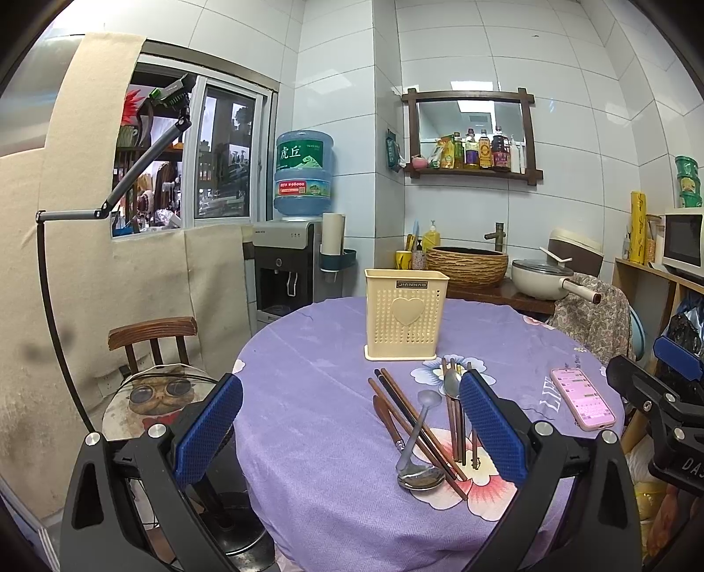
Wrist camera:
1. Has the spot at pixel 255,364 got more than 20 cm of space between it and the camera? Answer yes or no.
yes
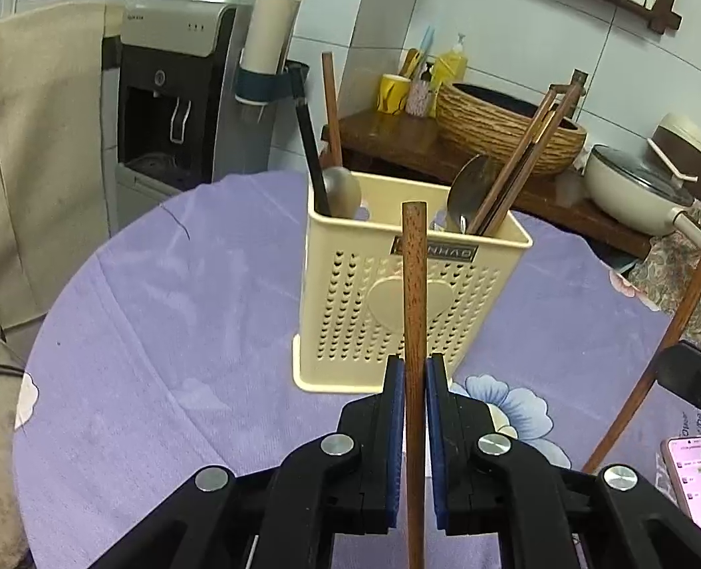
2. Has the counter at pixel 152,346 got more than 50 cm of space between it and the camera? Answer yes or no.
no
